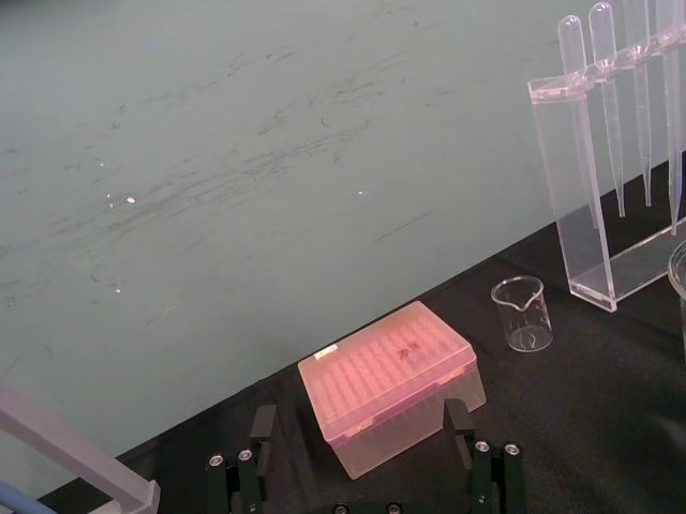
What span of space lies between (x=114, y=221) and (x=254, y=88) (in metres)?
0.26

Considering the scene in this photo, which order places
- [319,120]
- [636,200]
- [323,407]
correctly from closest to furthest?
[323,407] < [636,200] < [319,120]

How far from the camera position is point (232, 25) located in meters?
0.55

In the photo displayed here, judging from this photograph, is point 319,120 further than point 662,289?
Yes

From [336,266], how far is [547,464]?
480 mm

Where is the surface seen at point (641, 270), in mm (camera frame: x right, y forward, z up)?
(236, 338, -11)

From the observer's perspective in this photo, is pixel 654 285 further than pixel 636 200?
No

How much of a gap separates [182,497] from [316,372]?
17.0cm

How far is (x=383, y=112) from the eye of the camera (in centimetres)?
64.7

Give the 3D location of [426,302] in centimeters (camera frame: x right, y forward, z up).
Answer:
(8.8, 47.1, -5.0)

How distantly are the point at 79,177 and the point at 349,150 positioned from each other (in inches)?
14.60

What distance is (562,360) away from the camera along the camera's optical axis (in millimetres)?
320

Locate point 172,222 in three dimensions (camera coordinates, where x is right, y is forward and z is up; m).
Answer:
(-0.246, 0.599, 0.050)

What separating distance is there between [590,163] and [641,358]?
0.14 metres

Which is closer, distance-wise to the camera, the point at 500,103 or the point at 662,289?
the point at 662,289

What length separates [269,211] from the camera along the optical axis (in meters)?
0.64

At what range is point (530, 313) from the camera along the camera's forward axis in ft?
1.08

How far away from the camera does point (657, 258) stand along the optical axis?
342mm

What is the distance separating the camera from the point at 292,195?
64.2 centimetres

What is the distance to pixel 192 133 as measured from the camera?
1.882ft

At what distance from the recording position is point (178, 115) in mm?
562

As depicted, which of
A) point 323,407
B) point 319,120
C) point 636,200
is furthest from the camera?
point 319,120

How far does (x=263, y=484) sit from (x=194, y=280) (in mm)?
529
